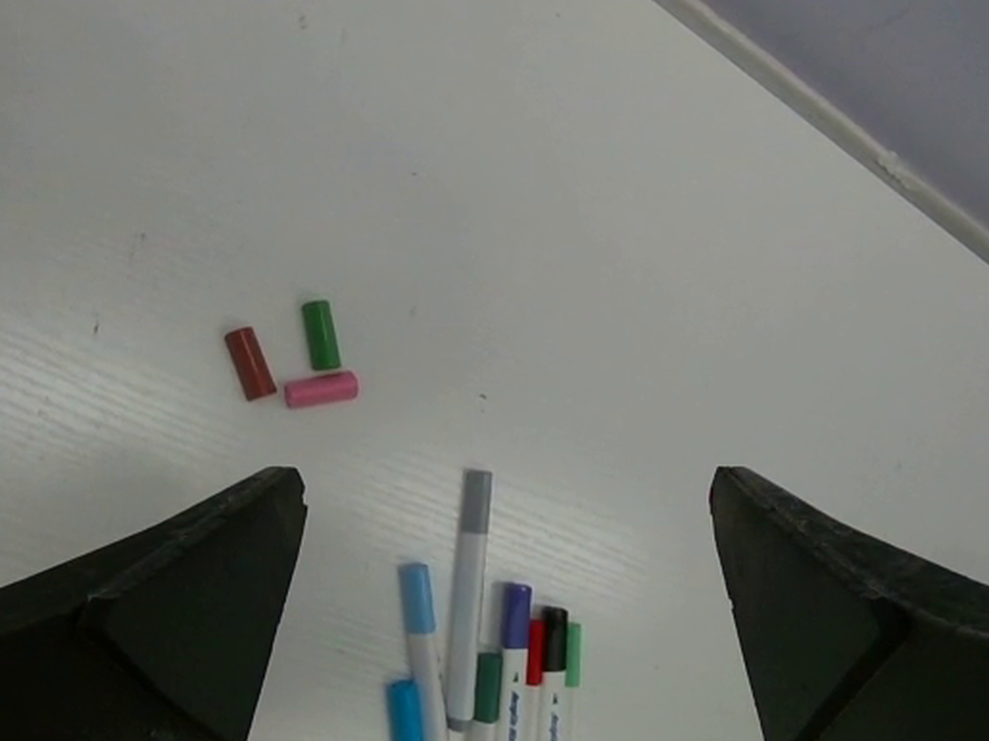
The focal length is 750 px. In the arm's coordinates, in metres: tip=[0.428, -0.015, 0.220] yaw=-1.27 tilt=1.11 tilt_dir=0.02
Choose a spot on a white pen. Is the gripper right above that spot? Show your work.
White pen: pixel (477, 484)
Spot straight below the gripper: (297, 496)
Error right in the image ≈ 0.083 m
Error up in the image ≈ 0.007 m
Image right, in the arm's axes = (cos(yaw), sin(yaw)) = (cos(-1.27), sin(-1.27)) = (0.296, -0.955)
Image up, in the arm's axes = (-sin(yaw), cos(yaw)) = (0.955, 0.296)
Move = error right * image right + error up * image up = 0.083 * (0.296, -0.955) + 0.007 * (0.955, 0.296) = (0.031, -0.077) m
Goal = tip + move = (0.428, -0.015) + (0.031, -0.077) = (0.459, -0.092) m
Distance to move = sqrt(0.031^2 + (-0.077)^2) = 0.083 m
Lined up (within 0.02 m)? 0.083 >= 0.02, so no
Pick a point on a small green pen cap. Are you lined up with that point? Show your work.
Small green pen cap: pixel (488, 661)
Spot straight below the gripper: (297, 496)
Error right in the image ≈ 0.091 m
Error up in the image ≈ -0.077 m
Image right, in the arm's axes = (cos(yaw), sin(yaw)) = (cos(-1.27), sin(-1.27)) = (0.296, -0.955)
Image up, in the arm's axes = (-sin(yaw), cos(yaw)) = (0.955, 0.296)
Move = error right * image right + error up * image up = 0.091 * (0.296, -0.955) + (-0.077) * (0.955, 0.296) = (-0.047, -0.110) m
Goal = tip + move = (0.428, -0.015) + (-0.047, -0.110) = (0.381, -0.125) m
Distance to move = sqrt((-0.047)^2 + (-0.110)^2) = 0.120 m
Lined up (within 0.02 m)? 0.120 >= 0.02, so no
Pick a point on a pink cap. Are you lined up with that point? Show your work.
Pink cap: pixel (340, 386)
Spot straight below the gripper: (297, 496)
Error right in the image ≈ 0.015 m
Error up in the image ≈ 0.049 m
Image right, in the arm's axes = (cos(yaw), sin(yaw)) = (cos(-1.27), sin(-1.27)) = (0.296, -0.955)
Image up, in the arm's axes = (-sin(yaw), cos(yaw)) = (0.955, 0.296)
Move = error right * image right + error up * image up = 0.015 * (0.296, -0.955) + 0.049 * (0.955, 0.296) = (0.051, 0.000) m
Goal = tip + move = (0.428, -0.015) + (0.051, 0.000) = (0.479, -0.015) m
Distance to move = sqrt(0.051^2 + 0.000^2) = 0.051 m
Lined up (within 0.02 m)? 0.051 >= 0.02, so no
